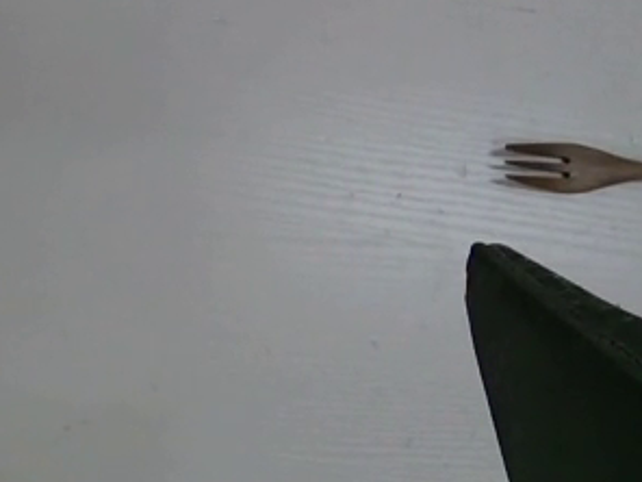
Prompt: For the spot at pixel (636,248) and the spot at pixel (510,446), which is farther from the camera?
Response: the spot at pixel (636,248)

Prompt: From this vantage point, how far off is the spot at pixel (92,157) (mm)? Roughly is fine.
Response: about 371 mm

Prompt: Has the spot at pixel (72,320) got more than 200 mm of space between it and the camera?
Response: yes

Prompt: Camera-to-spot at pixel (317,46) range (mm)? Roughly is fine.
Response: about 396 mm

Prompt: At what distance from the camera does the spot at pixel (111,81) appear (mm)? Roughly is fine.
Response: about 375 mm

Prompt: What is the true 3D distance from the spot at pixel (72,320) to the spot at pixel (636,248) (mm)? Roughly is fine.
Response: about 265 mm

